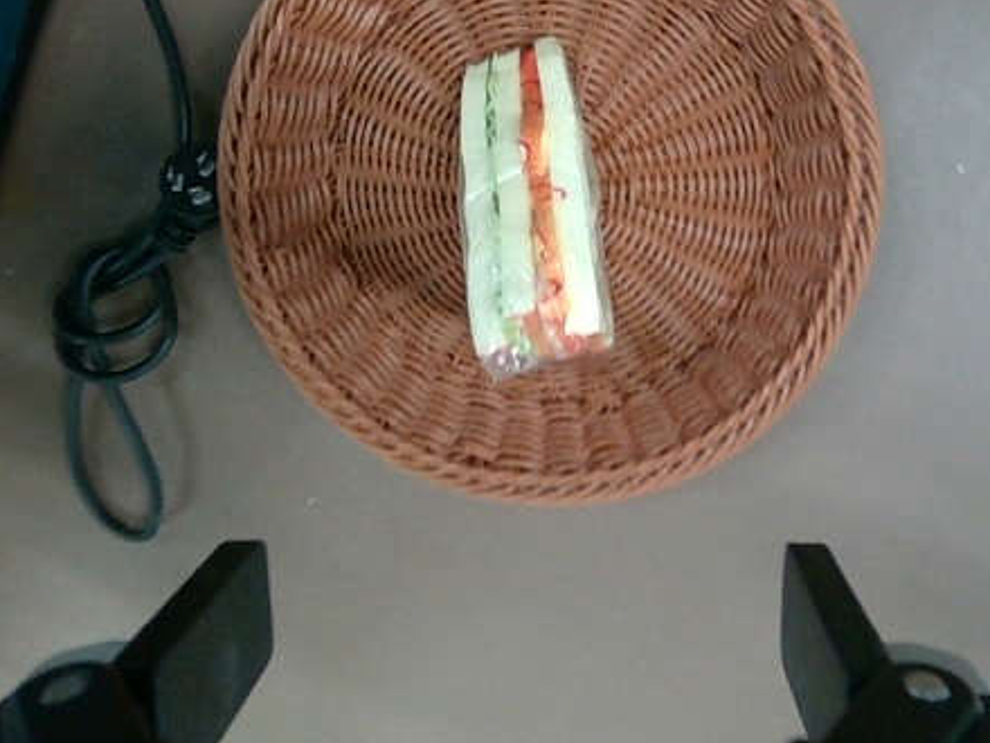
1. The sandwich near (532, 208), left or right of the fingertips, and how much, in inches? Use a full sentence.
Seen from the wrist camera, the sandwich near (532, 208) is offset from the fingertips by 0.5 in left.
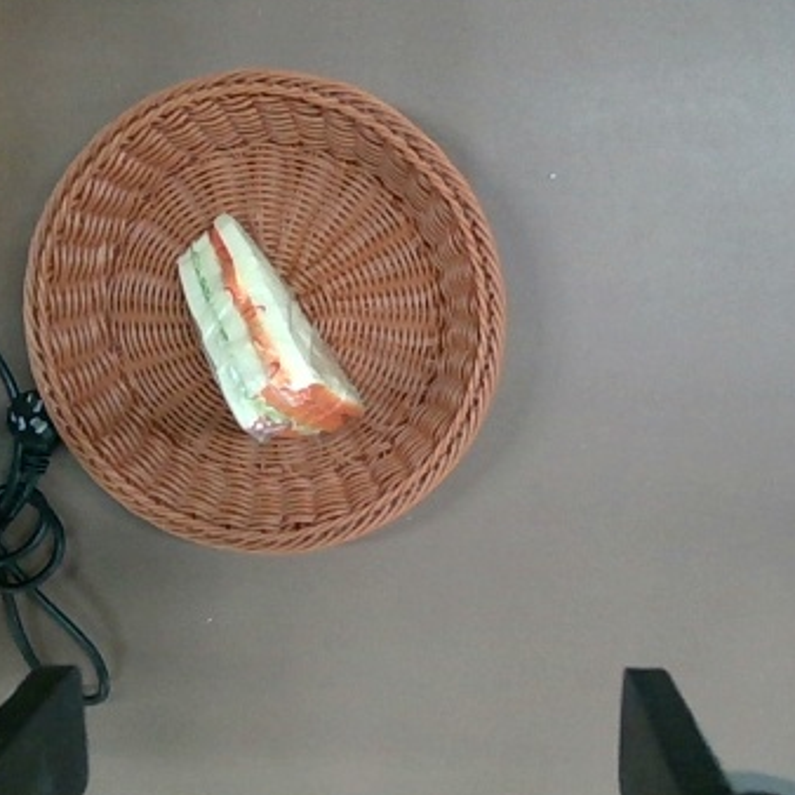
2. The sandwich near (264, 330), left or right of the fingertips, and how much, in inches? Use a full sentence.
Seen from the wrist camera, the sandwich near (264, 330) is offset from the fingertips by 3.0 in left.
